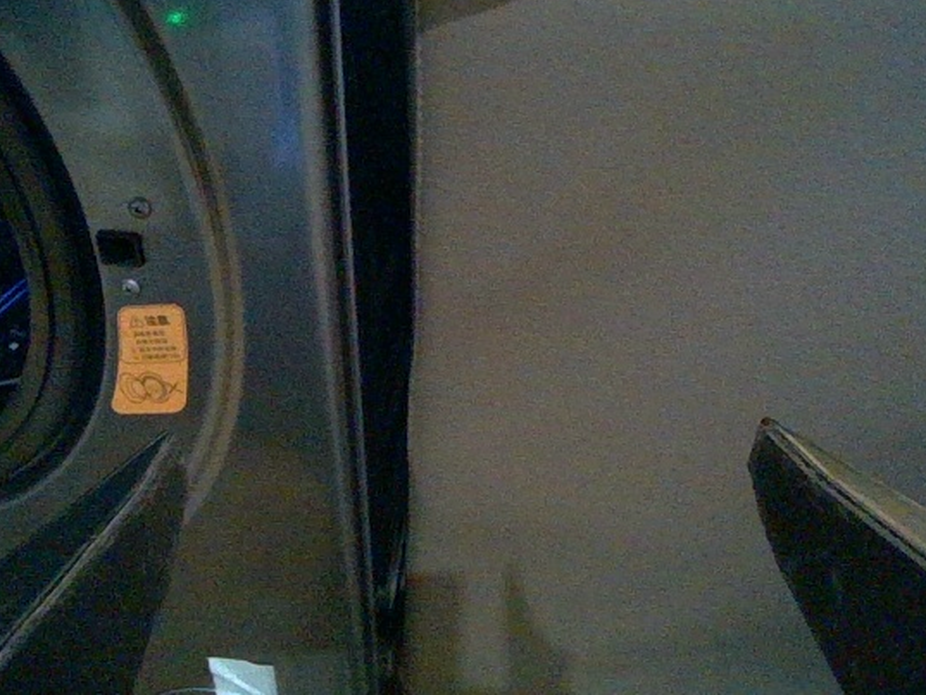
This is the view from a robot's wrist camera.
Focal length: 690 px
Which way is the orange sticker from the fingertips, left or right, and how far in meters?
0.112 meters left

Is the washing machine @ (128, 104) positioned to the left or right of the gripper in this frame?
left

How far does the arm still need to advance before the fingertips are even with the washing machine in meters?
about 0.150 meters

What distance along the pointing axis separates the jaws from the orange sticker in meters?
about 0.155 meters

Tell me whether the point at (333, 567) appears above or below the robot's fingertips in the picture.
below

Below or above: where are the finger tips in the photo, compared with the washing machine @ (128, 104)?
below

